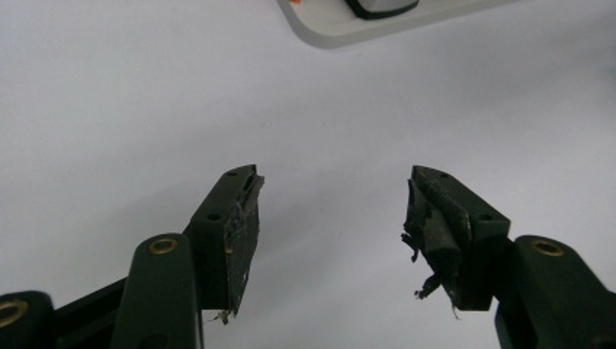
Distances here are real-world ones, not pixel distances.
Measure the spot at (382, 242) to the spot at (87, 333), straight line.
137 mm or so.
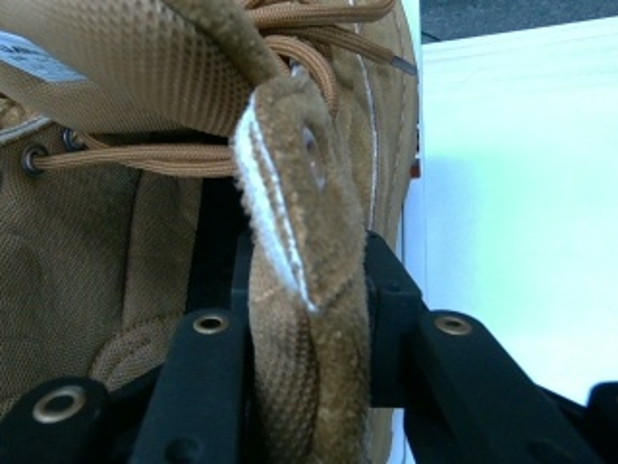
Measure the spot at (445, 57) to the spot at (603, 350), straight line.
263 mm or so.
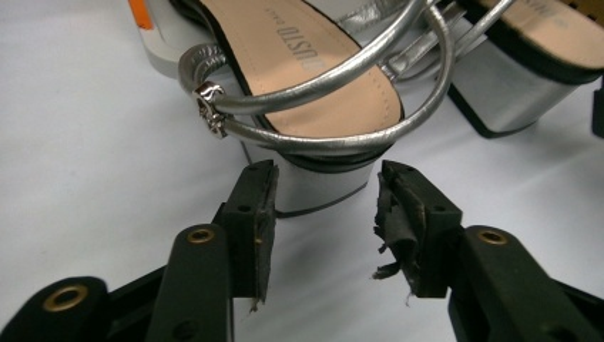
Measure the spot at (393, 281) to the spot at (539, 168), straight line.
114 mm or so.
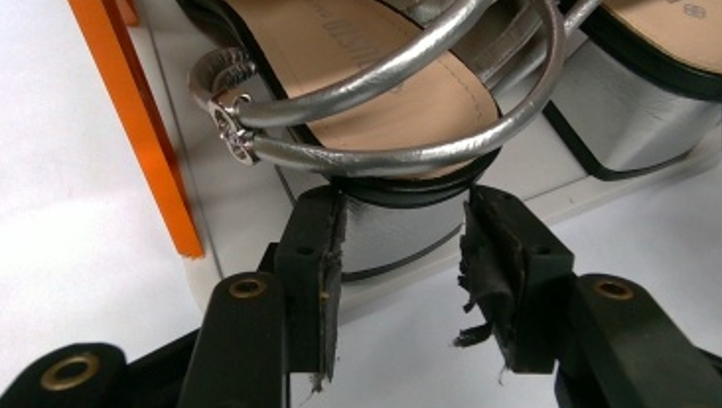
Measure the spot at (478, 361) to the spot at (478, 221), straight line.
70 mm or so.
